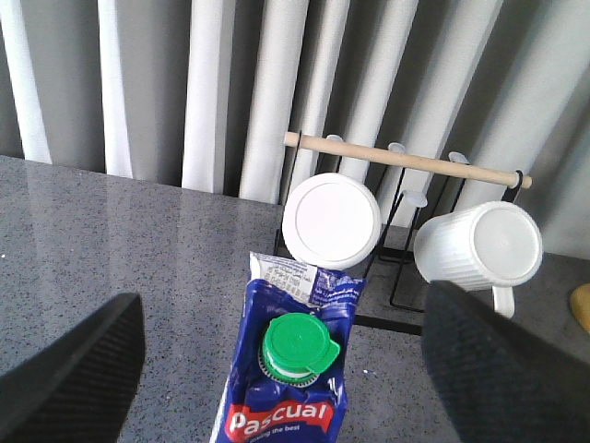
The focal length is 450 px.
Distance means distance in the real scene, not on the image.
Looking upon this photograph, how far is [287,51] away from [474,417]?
46.0 centimetres

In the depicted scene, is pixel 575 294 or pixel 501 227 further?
pixel 575 294

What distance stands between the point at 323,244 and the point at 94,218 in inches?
12.58

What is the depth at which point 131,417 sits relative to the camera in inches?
14.49

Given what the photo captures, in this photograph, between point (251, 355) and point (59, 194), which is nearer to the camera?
point (251, 355)

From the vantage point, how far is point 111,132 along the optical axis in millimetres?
604

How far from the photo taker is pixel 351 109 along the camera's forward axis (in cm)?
54.7

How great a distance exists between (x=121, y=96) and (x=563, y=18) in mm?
501

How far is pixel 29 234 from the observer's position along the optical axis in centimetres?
52.0

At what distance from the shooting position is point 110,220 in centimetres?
56.3

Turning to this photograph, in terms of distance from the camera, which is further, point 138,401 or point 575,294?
point 575,294

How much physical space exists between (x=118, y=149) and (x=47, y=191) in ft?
0.335

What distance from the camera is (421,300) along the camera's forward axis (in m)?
0.528

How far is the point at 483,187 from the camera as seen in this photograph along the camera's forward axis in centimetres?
50.7

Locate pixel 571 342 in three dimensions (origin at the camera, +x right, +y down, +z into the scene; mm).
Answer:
(317, 163, 525)

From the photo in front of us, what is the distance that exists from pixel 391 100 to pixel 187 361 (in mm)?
374

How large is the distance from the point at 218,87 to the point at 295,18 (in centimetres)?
13.6

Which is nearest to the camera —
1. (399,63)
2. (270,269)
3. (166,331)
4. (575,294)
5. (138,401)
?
(270,269)

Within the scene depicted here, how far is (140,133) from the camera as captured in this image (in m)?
0.603

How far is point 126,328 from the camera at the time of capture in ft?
0.304

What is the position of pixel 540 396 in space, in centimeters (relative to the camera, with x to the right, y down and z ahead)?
(3.6, 2.9, 6.8)

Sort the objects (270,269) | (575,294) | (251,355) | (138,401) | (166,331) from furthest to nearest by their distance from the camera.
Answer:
1. (575,294)
2. (166,331)
3. (138,401)
4. (270,269)
5. (251,355)

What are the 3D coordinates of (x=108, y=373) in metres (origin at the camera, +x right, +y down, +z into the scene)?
(-0.035, 0.032, 0.085)
